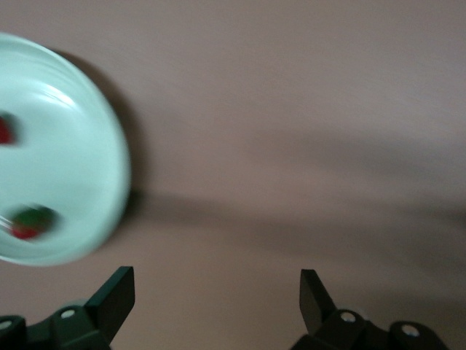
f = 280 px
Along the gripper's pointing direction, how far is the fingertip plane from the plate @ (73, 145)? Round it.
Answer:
10cm.
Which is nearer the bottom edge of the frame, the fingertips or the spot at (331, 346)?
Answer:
The spot at (331, 346).
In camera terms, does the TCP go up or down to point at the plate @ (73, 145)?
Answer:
Up.
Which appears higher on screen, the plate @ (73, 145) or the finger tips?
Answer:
The plate @ (73, 145).
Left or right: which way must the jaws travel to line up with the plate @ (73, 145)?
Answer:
Left.
